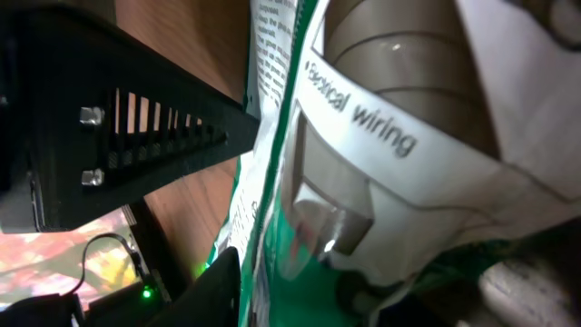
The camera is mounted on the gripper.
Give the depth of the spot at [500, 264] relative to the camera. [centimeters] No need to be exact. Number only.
6
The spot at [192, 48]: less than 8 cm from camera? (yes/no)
no
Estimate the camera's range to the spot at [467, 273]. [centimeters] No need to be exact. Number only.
7
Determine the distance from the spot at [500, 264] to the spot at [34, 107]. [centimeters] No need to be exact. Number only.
12
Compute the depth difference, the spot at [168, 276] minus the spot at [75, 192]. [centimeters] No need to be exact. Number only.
23
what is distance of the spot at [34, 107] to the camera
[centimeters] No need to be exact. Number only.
7
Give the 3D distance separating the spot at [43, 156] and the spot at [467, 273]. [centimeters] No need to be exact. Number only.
11
